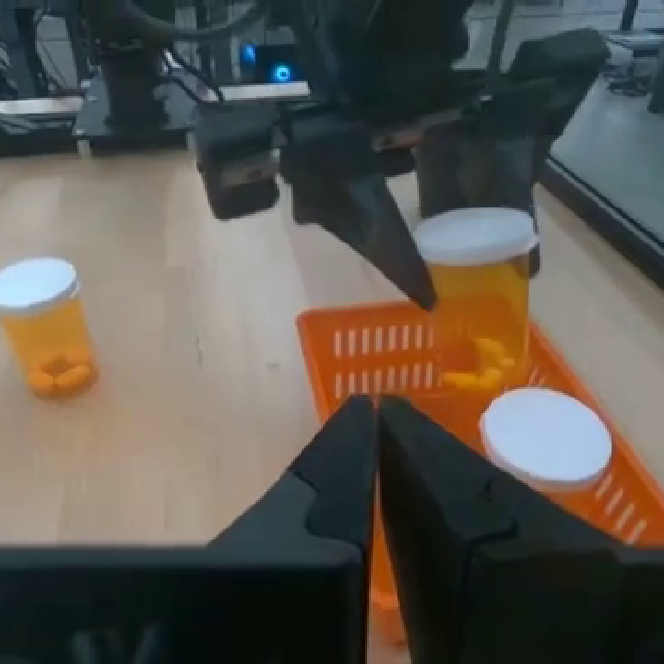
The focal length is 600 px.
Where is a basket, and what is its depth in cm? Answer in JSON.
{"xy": [369, 351], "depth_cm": 30.8}
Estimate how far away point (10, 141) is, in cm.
58.5
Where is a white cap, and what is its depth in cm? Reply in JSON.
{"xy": [476, 237], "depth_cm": 23.4}
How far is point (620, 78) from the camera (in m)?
3.48
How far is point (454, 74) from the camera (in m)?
0.27
